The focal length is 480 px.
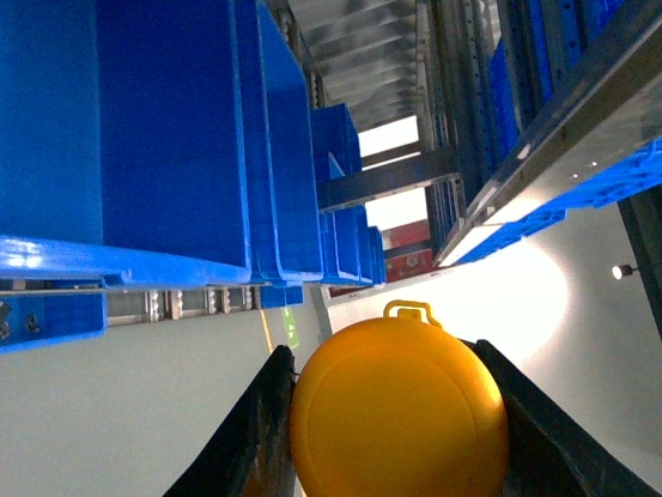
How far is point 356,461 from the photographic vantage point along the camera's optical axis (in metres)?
0.077

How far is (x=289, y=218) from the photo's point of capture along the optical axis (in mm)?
925

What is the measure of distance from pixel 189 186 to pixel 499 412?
1.528 feet

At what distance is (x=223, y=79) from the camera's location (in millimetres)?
518

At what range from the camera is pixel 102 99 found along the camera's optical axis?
530 millimetres

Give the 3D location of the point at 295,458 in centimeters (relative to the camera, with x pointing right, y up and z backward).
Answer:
(-0.5, -3.1, -7.0)

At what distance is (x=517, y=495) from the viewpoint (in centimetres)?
7.5

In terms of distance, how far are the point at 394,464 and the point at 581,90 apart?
32.7 cm

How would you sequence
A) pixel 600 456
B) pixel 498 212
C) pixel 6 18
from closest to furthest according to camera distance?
pixel 600 456
pixel 6 18
pixel 498 212

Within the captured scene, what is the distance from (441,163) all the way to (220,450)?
0.996m

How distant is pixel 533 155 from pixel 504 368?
1.397 feet

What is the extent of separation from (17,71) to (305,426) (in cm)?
48.3

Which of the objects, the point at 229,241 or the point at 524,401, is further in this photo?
the point at 229,241

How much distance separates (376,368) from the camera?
0.262 feet

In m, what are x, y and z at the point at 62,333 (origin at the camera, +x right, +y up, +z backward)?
(-0.599, -0.190, -1.056)

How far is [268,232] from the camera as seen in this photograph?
2.057ft

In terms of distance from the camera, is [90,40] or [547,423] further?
[90,40]

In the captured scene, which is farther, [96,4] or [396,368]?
[96,4]

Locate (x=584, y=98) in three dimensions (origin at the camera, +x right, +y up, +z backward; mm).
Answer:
(166, 98, -313)

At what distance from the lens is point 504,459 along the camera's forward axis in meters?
0.079

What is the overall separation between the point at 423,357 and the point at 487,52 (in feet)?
3.197

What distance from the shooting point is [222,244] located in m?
0.485

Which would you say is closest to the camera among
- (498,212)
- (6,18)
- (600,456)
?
(600,456)
